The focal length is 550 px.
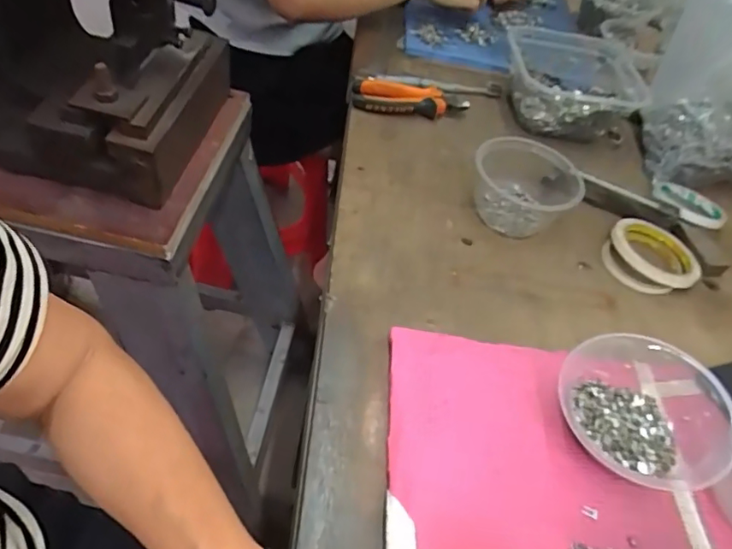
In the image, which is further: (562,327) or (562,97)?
(562,97)

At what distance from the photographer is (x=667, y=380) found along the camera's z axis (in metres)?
0.489

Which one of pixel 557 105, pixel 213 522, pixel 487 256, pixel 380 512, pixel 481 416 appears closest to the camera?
pixel 213 522

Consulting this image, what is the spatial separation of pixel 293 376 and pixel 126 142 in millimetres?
793

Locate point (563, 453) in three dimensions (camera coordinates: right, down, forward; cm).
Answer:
(15.3, 13.8, 42.4)

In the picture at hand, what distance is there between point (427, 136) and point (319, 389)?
375mm

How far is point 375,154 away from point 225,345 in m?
0.734

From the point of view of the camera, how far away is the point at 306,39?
0.872 metres

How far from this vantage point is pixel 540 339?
0.517 m

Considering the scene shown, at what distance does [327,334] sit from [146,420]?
0.561ft

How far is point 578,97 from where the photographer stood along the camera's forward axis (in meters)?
0.693

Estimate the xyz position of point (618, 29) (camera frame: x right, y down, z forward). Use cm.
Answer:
(41.5, -40.3, 90.4)

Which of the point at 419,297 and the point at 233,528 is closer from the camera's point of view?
the point at 233,528

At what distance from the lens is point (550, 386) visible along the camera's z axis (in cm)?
45.1

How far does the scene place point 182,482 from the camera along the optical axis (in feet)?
1.082

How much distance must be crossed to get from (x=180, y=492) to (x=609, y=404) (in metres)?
0.327

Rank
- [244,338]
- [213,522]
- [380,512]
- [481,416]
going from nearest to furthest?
[213,522] → [380,512] → [481,416] → [244,338]

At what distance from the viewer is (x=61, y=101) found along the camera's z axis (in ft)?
1.698

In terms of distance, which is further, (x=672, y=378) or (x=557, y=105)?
(x=557, y=105)

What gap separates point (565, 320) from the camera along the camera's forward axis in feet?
1.755

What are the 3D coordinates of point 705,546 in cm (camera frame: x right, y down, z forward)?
(24.5, 19.6, 39.6)

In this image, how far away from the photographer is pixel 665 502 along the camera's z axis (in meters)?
0.415

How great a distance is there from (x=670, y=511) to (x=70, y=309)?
0.454 meters
